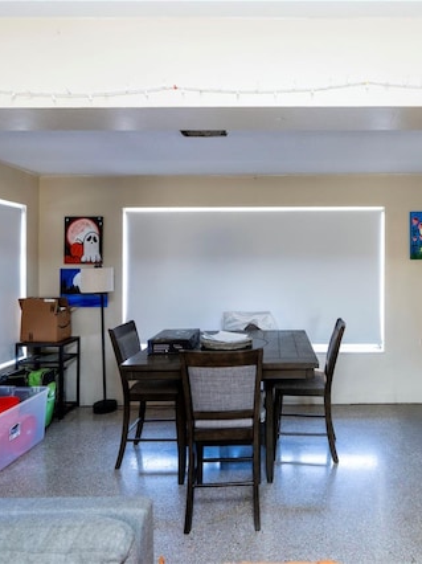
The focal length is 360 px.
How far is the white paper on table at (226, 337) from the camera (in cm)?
265.7
